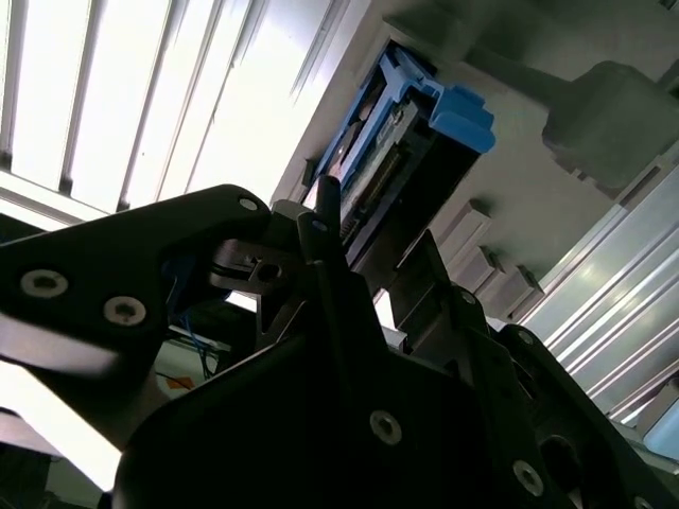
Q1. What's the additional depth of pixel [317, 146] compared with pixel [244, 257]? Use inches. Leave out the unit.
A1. 6.2

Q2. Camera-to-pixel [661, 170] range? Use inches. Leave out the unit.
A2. 9.8

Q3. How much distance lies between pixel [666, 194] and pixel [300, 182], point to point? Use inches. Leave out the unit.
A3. 9.8

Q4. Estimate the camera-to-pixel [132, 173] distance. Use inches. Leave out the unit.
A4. 11.2

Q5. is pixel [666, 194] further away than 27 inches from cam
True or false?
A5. False

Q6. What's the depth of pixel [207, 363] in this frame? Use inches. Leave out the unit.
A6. 51.0

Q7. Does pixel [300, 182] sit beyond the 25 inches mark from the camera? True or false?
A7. False

